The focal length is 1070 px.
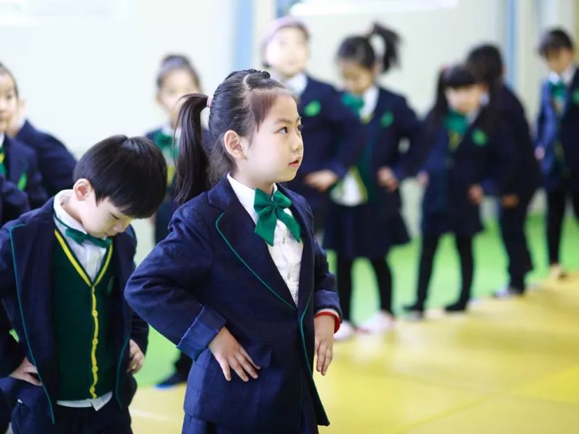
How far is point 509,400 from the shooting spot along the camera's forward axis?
13.7 ft

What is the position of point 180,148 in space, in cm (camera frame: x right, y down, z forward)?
(-26, -17, 257)

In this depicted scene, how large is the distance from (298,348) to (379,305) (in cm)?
335

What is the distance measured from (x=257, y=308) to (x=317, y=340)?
181 millimetres

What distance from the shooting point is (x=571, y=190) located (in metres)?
6.88

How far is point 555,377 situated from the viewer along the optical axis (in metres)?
4.55

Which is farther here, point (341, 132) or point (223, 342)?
point (341, 132)

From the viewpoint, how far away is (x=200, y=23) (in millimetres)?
6966

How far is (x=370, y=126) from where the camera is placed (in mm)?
5439

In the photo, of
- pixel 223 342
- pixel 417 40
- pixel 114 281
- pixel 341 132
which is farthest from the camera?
pixel 417 40

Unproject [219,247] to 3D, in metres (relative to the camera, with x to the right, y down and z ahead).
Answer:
(-0.16, 0.07, 2.38)

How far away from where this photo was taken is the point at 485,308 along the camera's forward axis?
6.09 m

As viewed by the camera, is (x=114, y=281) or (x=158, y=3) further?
(x=158, y=3)

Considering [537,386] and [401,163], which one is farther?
[401,163]

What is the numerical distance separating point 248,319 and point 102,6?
14.6ft

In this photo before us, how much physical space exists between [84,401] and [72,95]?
3789mm

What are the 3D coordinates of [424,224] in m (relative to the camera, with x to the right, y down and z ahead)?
(0.74, 0.04, 5.90)

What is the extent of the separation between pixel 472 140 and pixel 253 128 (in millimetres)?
3618

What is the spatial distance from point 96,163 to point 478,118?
362cm

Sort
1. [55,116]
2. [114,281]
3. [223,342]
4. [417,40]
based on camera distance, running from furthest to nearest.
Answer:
[417,40] → [55,116] → [114,281] → [223,342]

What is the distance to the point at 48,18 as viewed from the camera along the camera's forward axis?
242 inches

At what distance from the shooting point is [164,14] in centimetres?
676

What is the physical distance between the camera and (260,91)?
2.45m
